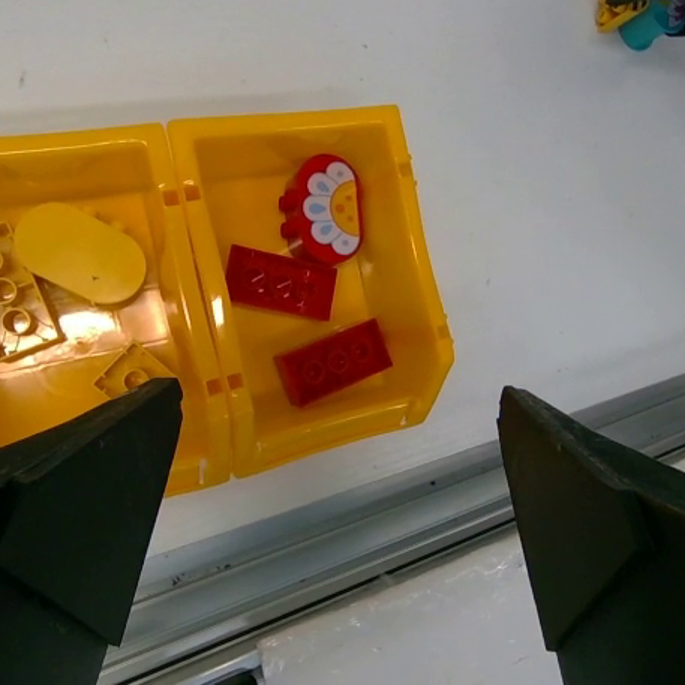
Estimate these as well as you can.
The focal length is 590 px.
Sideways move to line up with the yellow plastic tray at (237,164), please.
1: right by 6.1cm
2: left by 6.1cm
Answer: 2
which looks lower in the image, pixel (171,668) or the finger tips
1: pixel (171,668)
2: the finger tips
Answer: 1
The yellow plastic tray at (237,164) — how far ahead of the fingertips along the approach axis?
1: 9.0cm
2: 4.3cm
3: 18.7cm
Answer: 3
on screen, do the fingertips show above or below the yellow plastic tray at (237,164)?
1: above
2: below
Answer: 2
